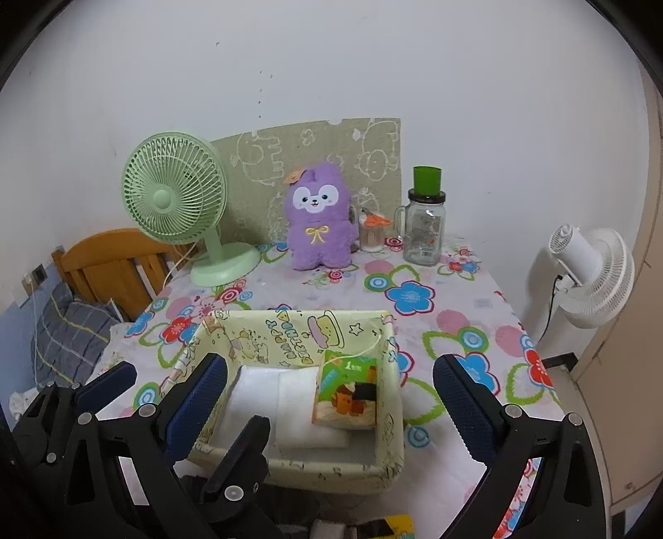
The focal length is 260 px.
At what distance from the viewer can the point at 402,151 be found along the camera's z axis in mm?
486

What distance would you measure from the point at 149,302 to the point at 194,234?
582mm

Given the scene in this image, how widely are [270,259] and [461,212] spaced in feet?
1.54

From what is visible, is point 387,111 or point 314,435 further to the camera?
point 387,111

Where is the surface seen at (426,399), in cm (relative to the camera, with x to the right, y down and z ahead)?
(10.9, 12.9, 25.1)

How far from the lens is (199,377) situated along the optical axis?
0.09 meters

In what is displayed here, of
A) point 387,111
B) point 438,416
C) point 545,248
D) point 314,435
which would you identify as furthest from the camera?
point 545,248

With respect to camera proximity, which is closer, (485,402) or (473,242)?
(485,402)

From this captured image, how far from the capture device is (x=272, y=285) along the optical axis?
1.551 ft

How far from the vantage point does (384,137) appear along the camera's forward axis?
47.3 cm

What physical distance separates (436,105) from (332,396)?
1.874 ft

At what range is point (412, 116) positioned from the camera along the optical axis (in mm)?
437

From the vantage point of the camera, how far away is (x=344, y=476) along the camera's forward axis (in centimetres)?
12.0

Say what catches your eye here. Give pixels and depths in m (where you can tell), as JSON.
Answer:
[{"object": "colourful tissue pack", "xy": [345, 389], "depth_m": 0.214}, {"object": "glass jar", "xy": [425, 228]}, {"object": "fuzzy purple plush", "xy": [320, 219], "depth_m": 0.470}, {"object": "soft-sided yellow fabric bin", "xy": [289, 331], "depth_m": 0.257}, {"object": "green fan", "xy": [174, 199], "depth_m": 0.347}, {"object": "counter", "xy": [435, 290], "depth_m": 0.409}]

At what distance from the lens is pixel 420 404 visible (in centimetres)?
24.7

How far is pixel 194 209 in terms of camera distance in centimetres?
37.0

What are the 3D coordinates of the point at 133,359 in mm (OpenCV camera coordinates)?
(-336, 129, 329)

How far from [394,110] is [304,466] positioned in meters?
0.59
